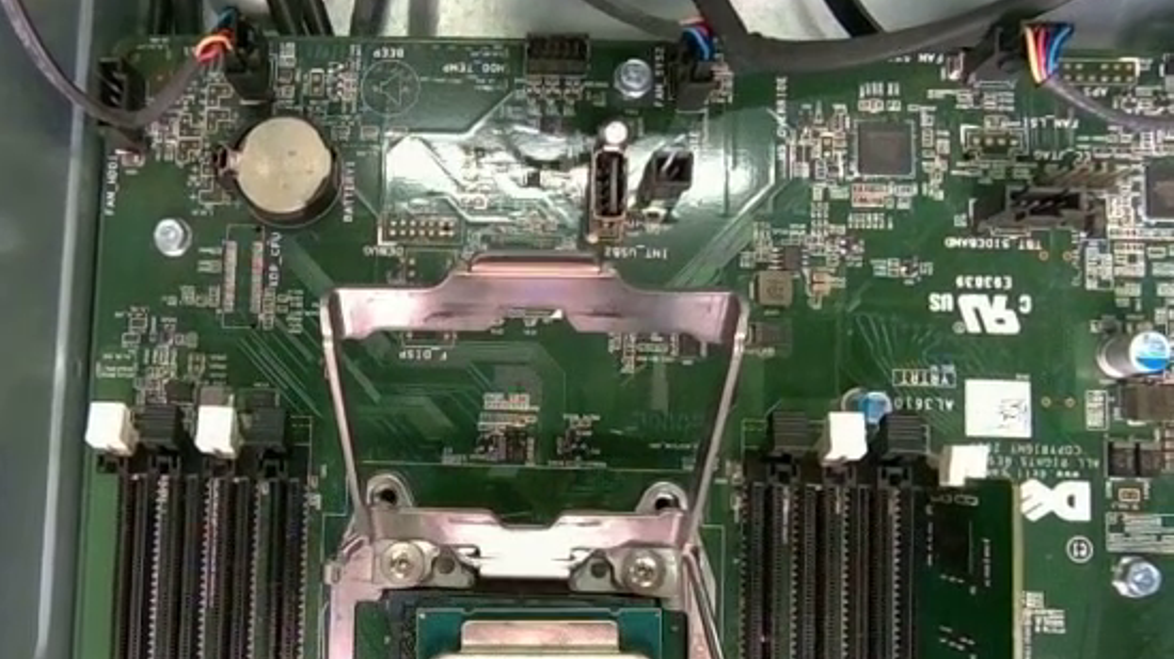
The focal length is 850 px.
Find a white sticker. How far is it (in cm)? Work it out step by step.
Pixel: (995, 402)
Edge pixels: (965, 409), (1029, 409)
Apparent size = 1029 - 965 = 64 px
True size ~ 1.3 cm
Depth = focal length * true size / apparent size = 850 * 1.3 / 64 = 17.3 cm
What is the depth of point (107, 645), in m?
0.168
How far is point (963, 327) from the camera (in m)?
0.169
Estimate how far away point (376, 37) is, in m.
0.177
